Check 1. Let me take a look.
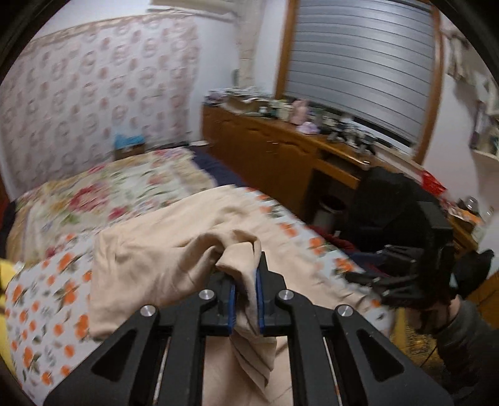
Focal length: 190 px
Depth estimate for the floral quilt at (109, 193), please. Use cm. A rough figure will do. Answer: 85 centimetres.
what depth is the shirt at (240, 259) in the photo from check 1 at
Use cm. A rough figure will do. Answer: 10 centimetres.
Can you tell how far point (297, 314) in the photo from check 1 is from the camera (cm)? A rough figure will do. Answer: 6 centimetres.
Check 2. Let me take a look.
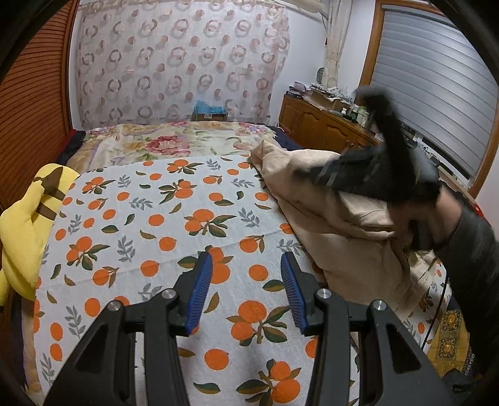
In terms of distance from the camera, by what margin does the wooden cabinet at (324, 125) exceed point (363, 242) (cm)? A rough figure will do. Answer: 138 centimetres.
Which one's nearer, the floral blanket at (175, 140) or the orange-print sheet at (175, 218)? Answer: The orange-print sheet.
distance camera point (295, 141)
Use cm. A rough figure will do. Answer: 206 centimetres.
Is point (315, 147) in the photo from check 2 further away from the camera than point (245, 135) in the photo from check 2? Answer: Yes.
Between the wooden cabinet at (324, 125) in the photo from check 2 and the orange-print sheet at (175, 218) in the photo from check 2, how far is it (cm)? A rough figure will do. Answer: 178 centimetres.
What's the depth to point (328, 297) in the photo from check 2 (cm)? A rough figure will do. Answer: 7 centimetres.
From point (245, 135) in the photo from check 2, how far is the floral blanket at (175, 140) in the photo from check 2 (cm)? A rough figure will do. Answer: 48 centimetres.
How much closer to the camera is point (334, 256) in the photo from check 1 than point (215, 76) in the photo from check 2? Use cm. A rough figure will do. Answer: 131 centimetres.
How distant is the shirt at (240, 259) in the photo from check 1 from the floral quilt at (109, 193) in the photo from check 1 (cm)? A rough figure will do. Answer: 107 centimetres.
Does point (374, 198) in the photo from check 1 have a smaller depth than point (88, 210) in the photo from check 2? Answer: No.
